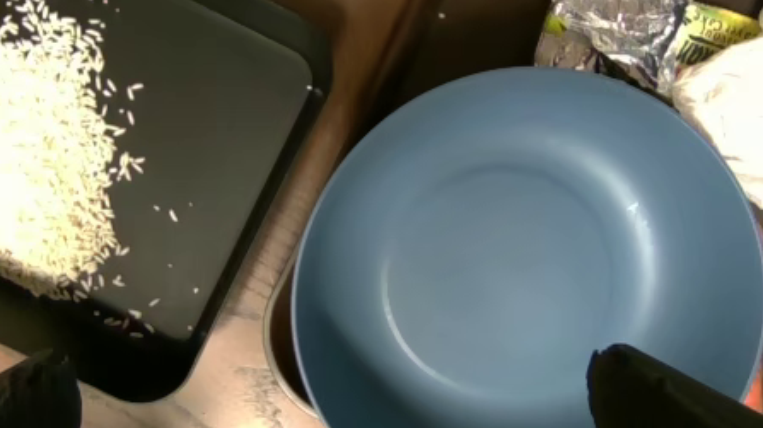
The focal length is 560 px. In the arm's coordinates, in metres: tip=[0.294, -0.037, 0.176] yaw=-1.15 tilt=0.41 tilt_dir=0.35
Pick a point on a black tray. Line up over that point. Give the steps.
Black tray: at (226, 55)
Spot straight below the gripper: (318, 246)
Error right in the image ~ -0.045 m
Error up in the image ~ 0.087 m
Image right, in the arm's axes = (cos(yaw), sin(yaw)) = (cos(-1.15), sin(-1.15)) = (0.408, -0.913)
Image up, in the arm's axes = (-sin(yaw), cos(yaw)) = (0.913, 0.408)
Move = error right * image right + error up * image up = -0.045 * (0.408, -0.913) + 0.087 * (0.913, 0.408) = (0.061, 0.077) m
New position = tip + move = (0.294, -0.037) + (0.061, 0.077) = (0.355, 0.040) m
Length of the move = sqrt(0.061**2 + 0.077**2) = 0.098 m
Lined up before the move (within 0.02 m)? 0.098 >= 0.02, so no
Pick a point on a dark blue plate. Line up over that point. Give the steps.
Dark blue plate: at (533, 234)
Spot straight below the gripper: (318, 246)
Error right in the image ~ 0.108 m
Error up in the image ~ 0.001 m
Image right, in the arm's axes = (cos(yaw), sin(yaw)) = (cos(-1.15), sin(-1.15)) = (0.408, -0.913)
Image up, in the arm's axes = (-sin(yaw), cos(yaw)) = (0.913, 0.408)
Move = error right * image right + error up * image up = 0.108 * (0.408, -0.913) + 0.001 * (0.913, 0.408) = (0.045, -0.098) m
New position = tip + move = (0.294, -0.037) + (0.045, -0.098) = (0.339, -0.135) m
Length of the move = sqrt(0.045**2 + (-0.098)**2) = 0.108 m
Lined up before the move (within 0.02 m)? 0.108 >= 0.02, so no
